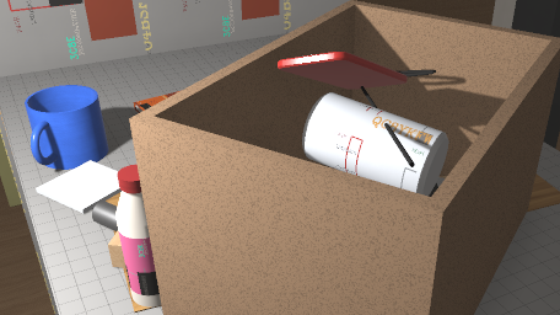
1. Camera-to-phone seen at (342, 70) range?
65.0 centimetres
2. Which one's nearer, the can seen at (371, 145) or the mug seen at (68, 129)?
the can
3. How long would a straight line from the mug seen at (68, 129) to the surface at (504, 193) be?
56.3 centimetres
4. what is distance of the surface at (429, 76) to the camera
77.0 centimetres
5. What's the front-to-back distance from the surface at (453, 273) to the surface at (504, 193), relative to the camera?
10.8 centimetres
